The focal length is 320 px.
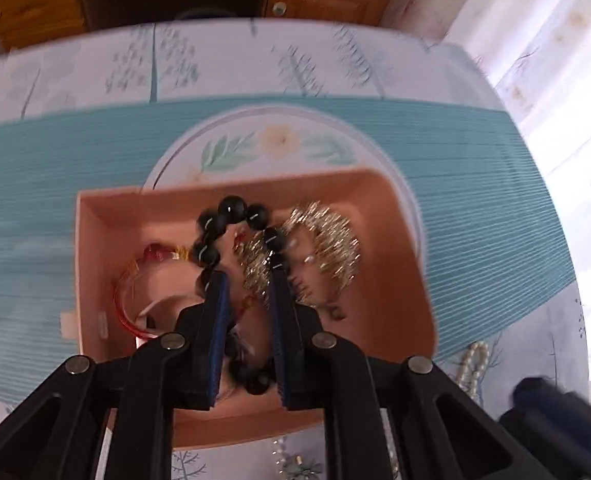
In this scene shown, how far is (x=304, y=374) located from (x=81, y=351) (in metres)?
0.104

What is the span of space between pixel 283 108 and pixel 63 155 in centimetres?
18.2

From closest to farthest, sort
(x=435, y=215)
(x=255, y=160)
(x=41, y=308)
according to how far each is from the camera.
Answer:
(x=41, y=308), (x=255, y=160), (x=435, y=215)

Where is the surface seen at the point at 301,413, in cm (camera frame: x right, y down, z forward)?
(0.6, 9.2, 14.8)

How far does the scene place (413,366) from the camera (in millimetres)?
74

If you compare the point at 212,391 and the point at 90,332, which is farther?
the point at 90,332

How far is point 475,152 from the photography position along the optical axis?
0.921 feet

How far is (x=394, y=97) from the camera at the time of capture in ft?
0.910

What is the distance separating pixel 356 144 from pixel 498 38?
502mm

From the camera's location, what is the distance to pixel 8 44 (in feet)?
1.661

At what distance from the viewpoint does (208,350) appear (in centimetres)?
7.8

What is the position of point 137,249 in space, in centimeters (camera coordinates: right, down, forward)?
(-9.5, 0.8, 17.6)

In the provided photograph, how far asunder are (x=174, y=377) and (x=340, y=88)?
269mm

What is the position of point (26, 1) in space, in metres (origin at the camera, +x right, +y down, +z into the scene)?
(-0.696, -0.609, 0.411)

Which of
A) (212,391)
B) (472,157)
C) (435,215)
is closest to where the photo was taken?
(212,391)

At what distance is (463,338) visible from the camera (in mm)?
212

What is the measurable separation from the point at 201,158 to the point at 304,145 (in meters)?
0.079

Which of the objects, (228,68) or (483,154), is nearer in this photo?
(228,68)

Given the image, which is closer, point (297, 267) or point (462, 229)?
point (297, 267)

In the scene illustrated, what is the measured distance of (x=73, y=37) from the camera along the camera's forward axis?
1.912 feet

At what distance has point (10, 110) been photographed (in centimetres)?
18.0

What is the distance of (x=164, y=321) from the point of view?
16.9cm

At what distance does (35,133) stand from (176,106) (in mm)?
127
